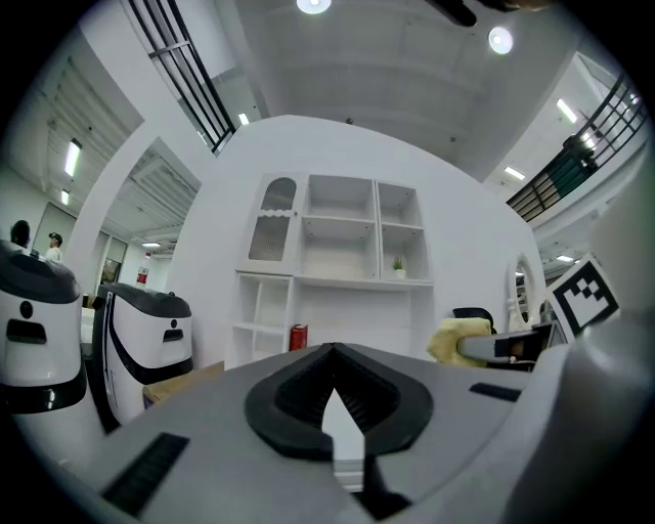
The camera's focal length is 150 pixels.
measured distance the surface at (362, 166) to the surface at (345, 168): 6.5 inches.
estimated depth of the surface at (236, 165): 54.6 inches.
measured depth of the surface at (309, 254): 38.5 inches.
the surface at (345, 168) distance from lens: 49.0 inches.
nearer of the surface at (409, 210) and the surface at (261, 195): The surface at (261, 195).
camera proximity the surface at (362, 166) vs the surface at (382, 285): The surface at (382, 285).
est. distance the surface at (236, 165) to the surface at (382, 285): 73.8 inches.
